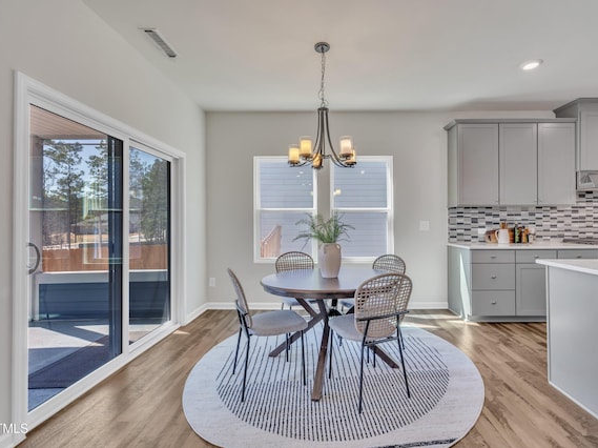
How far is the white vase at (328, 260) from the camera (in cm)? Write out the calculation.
Endpoints: (329, 242), (331, 278)
Real size: about 28.9 cm
Apparent size = sqrt((331 - 329)^2 + (278 - 242)^2) = 36 px
Focal length: about 310 px
Depth = focal length * real size / apparent size = 310 * 28.9 / 36 = 248.9 cm
